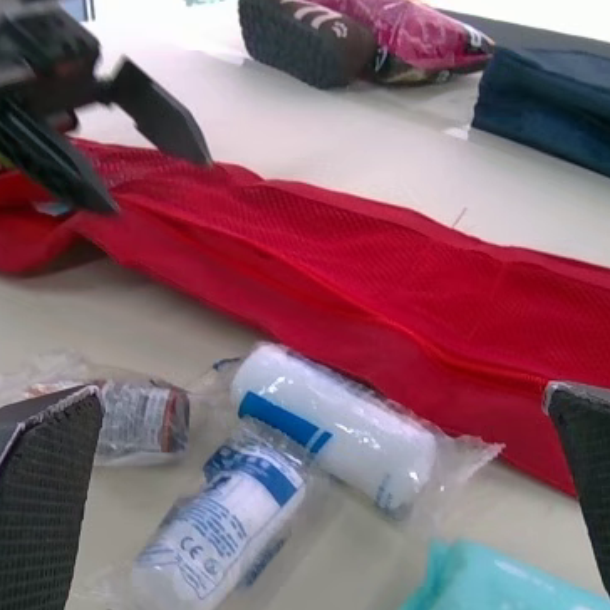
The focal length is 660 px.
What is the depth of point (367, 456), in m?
0.239
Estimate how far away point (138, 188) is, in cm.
37.8
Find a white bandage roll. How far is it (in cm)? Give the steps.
Location: (371, 446)
Opposite edges: (245, 361), (426, 483)
Size in the image = sqrt((426 - 245)**2 + (483 - 361)**2) = 218 px
True size ~ 8.5 cm
Depth = focal length * true size / size in the image = 660 * 8.5 / 218 = 25.7 cm
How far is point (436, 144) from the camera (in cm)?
52.9
